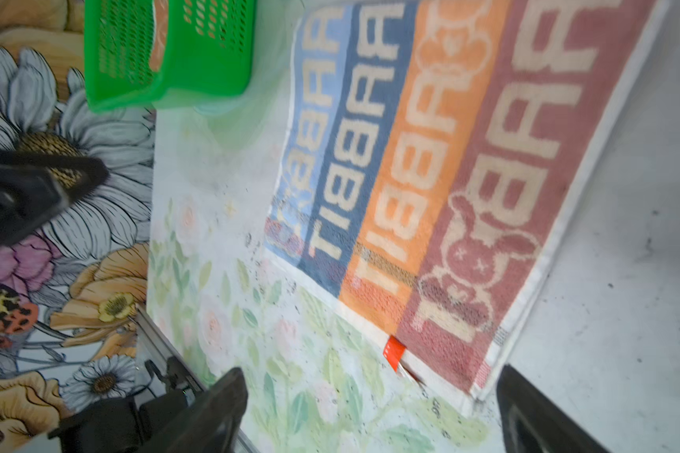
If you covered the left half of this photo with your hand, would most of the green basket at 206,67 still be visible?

No.

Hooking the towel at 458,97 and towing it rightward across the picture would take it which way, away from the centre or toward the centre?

Away from the centre.

